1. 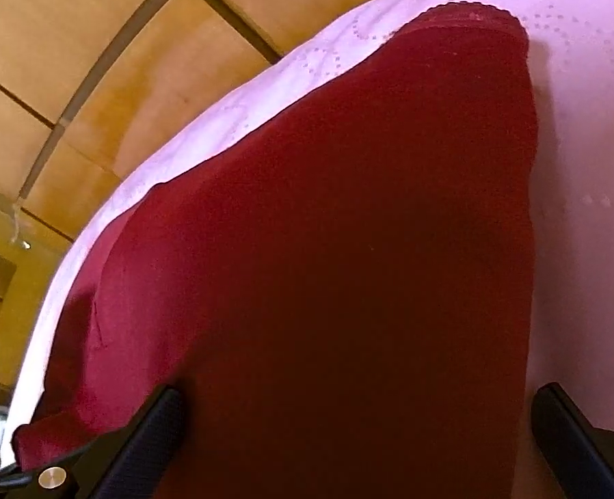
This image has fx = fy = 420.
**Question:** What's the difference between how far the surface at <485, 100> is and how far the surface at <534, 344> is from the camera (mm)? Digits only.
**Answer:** 31

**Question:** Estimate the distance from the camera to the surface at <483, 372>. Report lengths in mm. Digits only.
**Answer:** 90

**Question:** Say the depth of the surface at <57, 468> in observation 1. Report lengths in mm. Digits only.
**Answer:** 71

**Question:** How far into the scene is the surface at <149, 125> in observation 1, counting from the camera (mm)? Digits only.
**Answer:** 580

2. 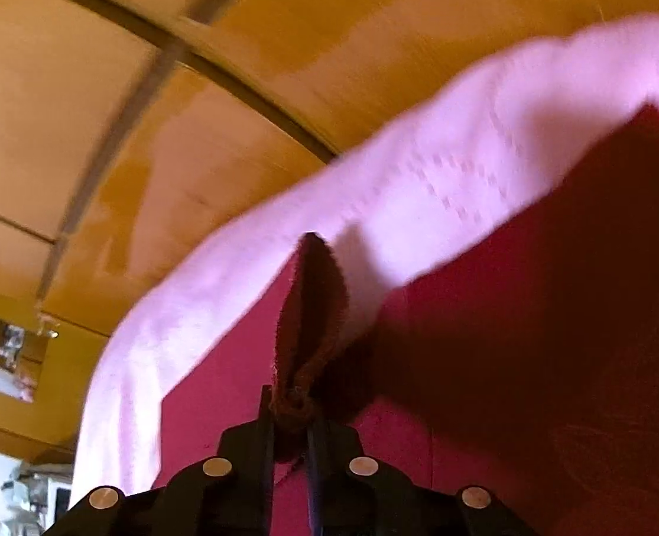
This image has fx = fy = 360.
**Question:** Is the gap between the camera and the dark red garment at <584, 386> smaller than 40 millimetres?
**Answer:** nope

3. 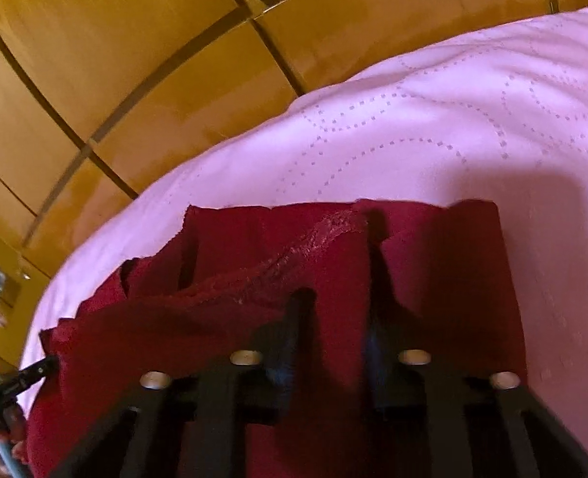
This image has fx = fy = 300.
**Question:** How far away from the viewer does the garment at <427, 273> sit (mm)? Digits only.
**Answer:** 109

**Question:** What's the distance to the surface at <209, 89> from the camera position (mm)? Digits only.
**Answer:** 375

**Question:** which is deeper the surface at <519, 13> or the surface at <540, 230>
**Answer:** surface at <519, 13>

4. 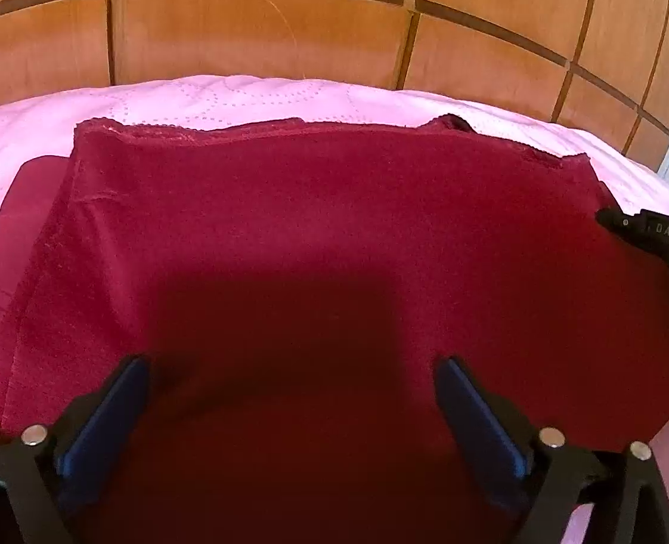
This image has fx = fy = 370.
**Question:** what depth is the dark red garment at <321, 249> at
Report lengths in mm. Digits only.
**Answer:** 151

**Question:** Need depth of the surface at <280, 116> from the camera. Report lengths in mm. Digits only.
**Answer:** 299

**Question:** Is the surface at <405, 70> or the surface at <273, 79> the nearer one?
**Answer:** surface at <273, 79>

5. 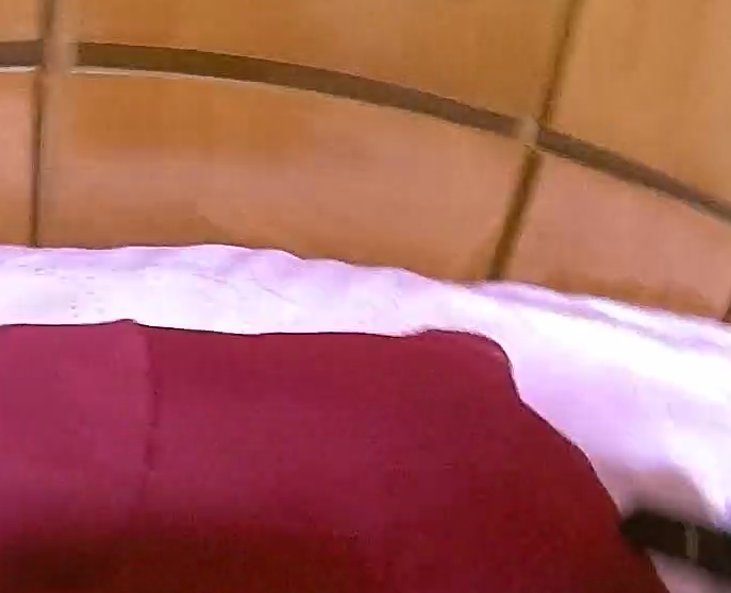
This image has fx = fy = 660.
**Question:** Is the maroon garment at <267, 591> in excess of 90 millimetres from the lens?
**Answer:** yep

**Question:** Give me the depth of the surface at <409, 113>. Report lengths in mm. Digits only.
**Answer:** 474

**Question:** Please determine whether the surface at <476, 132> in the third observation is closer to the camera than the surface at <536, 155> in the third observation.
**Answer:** nope

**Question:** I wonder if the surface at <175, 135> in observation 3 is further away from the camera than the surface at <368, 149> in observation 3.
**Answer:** yep

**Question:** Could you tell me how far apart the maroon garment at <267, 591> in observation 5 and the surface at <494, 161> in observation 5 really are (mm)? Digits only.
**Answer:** 427

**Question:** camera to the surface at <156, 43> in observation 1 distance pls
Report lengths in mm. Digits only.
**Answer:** 452

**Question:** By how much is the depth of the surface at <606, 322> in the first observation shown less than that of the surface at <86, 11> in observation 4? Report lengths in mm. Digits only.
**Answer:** 184

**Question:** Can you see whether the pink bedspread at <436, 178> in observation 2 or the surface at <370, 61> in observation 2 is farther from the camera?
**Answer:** surface at <370, 61> in observation 2

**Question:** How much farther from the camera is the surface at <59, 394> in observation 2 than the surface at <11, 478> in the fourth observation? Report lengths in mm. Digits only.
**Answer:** 1633

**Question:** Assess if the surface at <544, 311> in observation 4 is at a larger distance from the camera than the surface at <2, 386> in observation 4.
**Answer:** yep

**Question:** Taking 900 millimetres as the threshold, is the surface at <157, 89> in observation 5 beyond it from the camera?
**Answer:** nope

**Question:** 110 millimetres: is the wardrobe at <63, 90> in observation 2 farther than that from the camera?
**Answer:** yep

